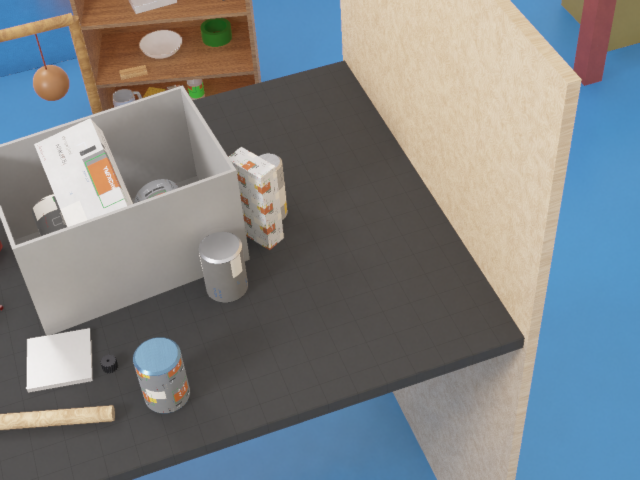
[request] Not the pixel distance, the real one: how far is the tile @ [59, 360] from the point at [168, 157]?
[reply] 0.46 m
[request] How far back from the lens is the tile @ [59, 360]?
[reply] 1.72 m
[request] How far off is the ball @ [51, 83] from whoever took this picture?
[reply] 1.89 m
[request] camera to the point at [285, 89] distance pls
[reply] 2.21 m
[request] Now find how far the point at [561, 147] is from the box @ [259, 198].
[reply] 0.59 m
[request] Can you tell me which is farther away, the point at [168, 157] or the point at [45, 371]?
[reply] The point at [168, 157]
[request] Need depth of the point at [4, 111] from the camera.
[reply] 3.65 m
